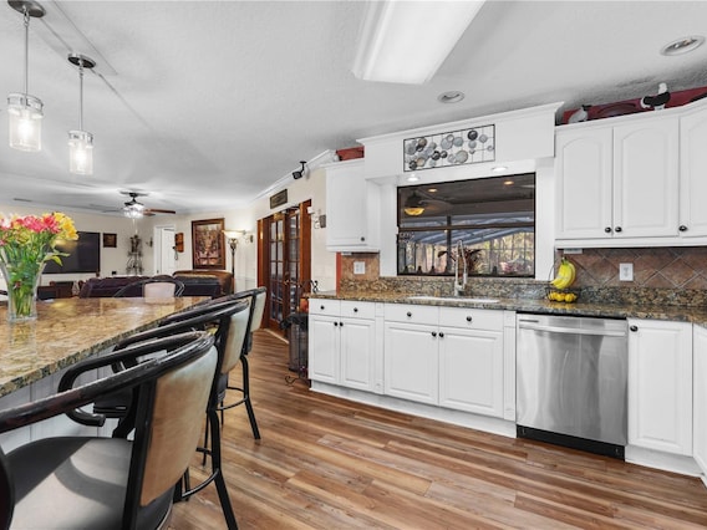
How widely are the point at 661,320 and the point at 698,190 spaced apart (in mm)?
826

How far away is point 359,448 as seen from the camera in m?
2.38

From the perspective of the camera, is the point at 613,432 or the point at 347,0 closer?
the point at 347,0

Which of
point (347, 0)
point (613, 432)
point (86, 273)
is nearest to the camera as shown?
point (347, 0)

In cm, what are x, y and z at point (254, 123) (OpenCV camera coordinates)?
(-85, -122, 320)

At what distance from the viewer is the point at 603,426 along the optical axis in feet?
7.44

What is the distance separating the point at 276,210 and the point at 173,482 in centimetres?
522

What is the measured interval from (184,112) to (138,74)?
0.64 metres

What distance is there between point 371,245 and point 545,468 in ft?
7.01

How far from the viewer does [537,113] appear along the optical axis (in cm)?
264

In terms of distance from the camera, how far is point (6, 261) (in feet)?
5.07

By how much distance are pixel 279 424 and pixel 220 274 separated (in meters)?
5.34

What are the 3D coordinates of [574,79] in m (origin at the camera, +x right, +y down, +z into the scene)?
(1.41, -1.19, 2.37)

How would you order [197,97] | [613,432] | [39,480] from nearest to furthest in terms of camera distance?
[39,480] < [613,432] < [197,97]

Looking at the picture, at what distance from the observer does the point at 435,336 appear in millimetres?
2783

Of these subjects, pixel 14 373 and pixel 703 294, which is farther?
pixel 703 294

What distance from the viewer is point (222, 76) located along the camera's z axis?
7.77ft

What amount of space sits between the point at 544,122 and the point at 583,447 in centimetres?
218

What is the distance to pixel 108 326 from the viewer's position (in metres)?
1.45

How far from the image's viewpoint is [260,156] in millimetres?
4179

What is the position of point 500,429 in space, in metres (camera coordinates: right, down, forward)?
(1.03, 1.16, 2.60)

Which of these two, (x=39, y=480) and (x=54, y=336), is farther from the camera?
(x=54, y=336)

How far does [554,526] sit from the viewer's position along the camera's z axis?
1.69 metres
